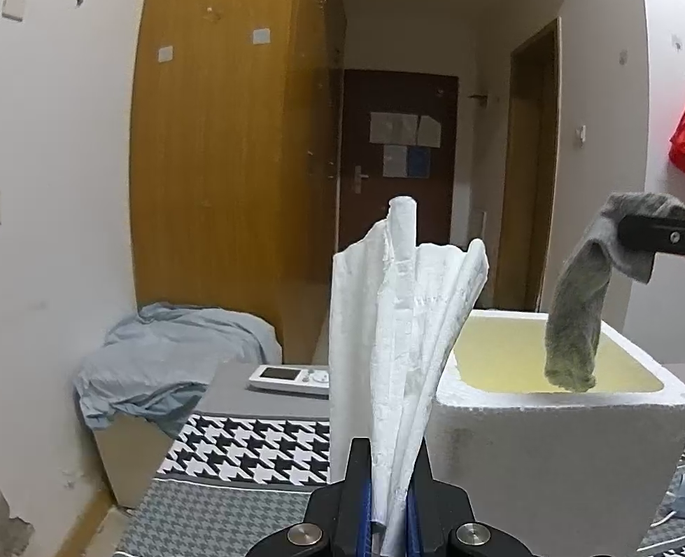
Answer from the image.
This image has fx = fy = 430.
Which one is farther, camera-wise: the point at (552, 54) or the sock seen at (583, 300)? The point at (552, 54).
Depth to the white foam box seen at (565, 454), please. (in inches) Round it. 8 inches.
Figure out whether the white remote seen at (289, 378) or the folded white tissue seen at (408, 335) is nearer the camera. The folded white tissue.
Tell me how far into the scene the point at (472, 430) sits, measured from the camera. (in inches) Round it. 8 inches.
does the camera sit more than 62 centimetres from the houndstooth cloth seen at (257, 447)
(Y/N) N.
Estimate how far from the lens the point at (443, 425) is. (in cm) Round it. 21 centimetres.
